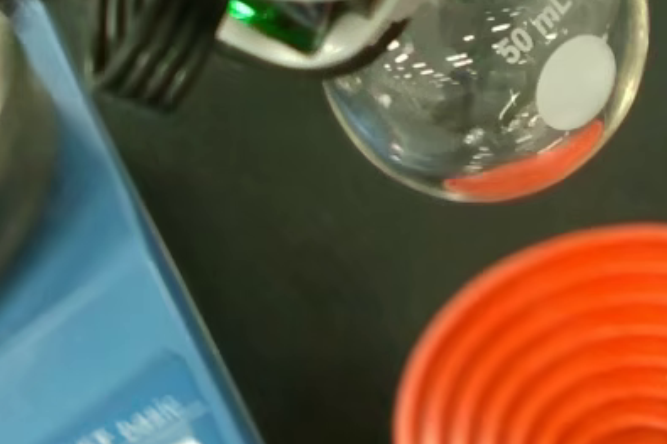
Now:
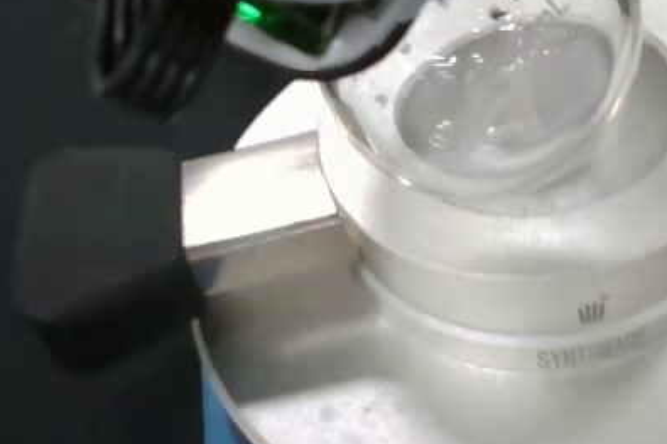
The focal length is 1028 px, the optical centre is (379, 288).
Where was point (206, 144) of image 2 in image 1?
out of view
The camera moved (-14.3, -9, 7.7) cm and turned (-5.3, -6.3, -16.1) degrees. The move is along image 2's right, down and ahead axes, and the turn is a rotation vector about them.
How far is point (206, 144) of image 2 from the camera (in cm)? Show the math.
Match in image 1: out of view, so can't triangulate
Depth by eye ≈ 35.6 cm
